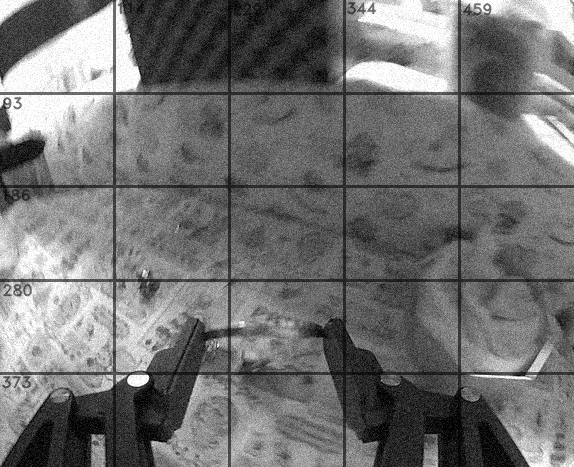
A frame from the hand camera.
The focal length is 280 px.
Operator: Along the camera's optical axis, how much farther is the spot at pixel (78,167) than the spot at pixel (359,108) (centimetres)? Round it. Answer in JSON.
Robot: {"estimate_cm": 20}
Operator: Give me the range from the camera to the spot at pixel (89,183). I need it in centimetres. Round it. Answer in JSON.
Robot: {"estimate_cm": 38}
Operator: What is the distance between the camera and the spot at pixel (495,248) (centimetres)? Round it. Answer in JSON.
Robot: {"estimate_cm": 18}
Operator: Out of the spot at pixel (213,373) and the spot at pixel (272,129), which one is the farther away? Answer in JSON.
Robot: {"estimate": "spot at pixel (272,129)"}
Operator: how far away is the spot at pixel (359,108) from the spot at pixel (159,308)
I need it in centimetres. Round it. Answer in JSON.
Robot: {"estimate_cm": 21}
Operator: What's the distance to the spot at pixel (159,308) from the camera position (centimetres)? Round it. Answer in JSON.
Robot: {"estimate_cm": 20}
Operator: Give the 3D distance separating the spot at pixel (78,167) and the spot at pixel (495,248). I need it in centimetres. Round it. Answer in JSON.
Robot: {"estimate_cm": 57}
